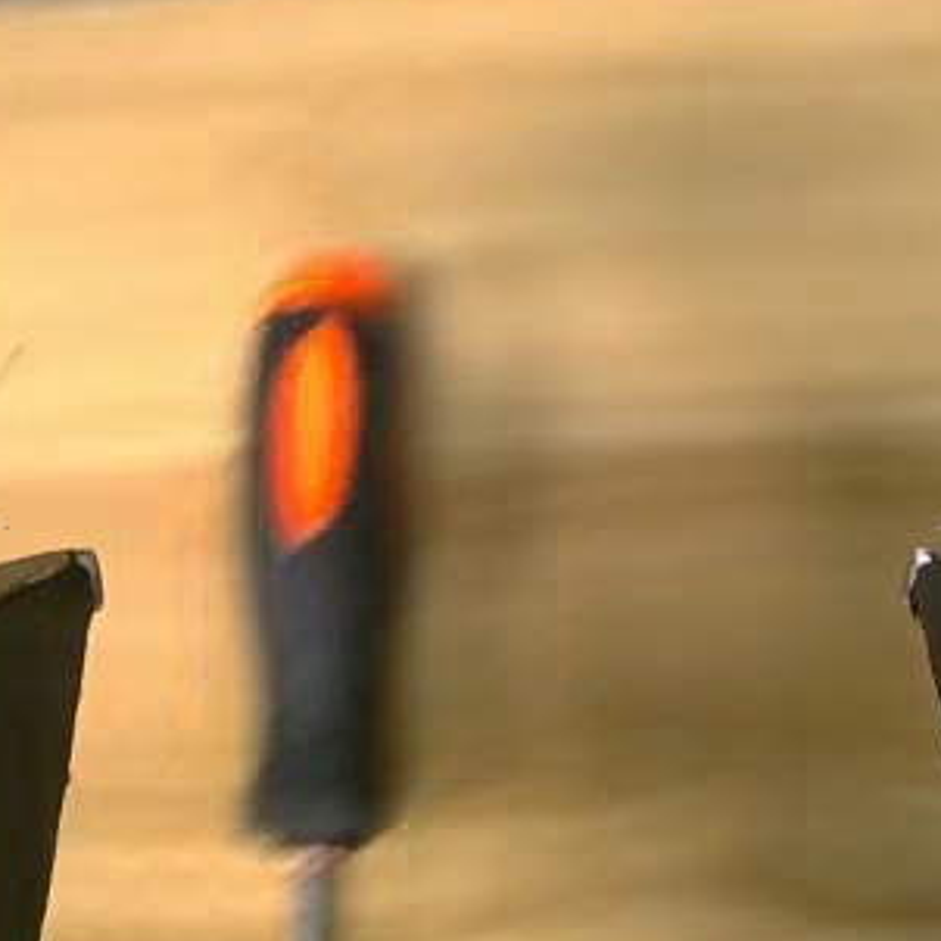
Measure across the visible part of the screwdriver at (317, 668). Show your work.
Physical size ≈ 1.8 cm
Edges: (263, 668), (384, 668)
Apparent size = 384 − 263 = 121 px
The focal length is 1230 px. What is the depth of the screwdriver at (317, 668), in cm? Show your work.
Depth = focal length × physical size ÷ apparent size = 1230 × 1.8 ÷ 121 = 18.3 cm
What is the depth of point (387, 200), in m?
0.22
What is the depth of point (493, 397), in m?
0.20
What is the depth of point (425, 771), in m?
0.18
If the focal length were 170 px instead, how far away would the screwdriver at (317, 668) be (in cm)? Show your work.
Depth = focal length × physical size ÷ apparent size = 170 × 1.8 ÷ 121 = 2.5 cm
